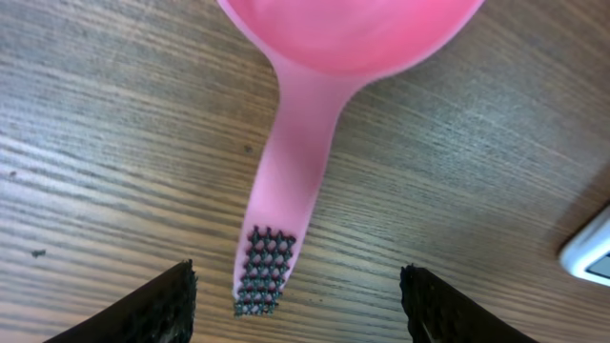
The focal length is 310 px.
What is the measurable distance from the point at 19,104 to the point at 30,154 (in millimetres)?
18

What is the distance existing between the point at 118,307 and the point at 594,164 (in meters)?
0.212

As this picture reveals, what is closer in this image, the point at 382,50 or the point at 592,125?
the point at 382,50

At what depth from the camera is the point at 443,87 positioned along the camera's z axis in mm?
122

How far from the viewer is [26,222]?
117mm

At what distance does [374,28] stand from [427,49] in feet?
0.084

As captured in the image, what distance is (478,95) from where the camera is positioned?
0.127m

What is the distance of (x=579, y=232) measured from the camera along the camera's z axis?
178 mm

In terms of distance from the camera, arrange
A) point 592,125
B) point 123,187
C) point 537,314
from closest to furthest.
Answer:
1. point 123,187
2. point 592,125
3. point 537,314

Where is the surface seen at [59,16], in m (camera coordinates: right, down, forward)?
(-0.072, -0.045, 0.089)

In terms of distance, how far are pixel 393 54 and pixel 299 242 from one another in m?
0.064

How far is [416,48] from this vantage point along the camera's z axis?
8.1 cm

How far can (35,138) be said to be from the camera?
4.07 inches

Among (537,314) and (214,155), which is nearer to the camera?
(214,155)

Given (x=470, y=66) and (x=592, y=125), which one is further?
(x=592, y=125)

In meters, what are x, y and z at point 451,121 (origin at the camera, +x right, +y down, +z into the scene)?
(0.061, -0.021, 0.130)

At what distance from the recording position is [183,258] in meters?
0.138

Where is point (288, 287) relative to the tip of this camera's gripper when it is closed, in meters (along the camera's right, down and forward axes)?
(-0.008, 0.026, 0.064)

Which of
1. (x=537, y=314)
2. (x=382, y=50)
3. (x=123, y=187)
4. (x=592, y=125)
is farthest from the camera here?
(x=537, y=314)

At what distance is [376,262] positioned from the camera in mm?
162

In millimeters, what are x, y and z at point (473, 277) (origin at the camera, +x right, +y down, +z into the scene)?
(101, 63, 184)

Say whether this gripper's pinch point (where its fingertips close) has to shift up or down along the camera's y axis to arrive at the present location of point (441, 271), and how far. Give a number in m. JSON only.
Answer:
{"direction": "down", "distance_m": 0.023}

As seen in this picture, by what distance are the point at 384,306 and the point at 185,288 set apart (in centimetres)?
13.0

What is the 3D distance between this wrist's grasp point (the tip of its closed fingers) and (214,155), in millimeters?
57

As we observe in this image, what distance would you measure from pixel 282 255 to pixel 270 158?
37 mm

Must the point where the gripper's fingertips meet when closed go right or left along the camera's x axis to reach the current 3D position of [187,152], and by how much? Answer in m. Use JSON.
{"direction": "left", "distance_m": 0.043}

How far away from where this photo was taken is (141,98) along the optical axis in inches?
4.08
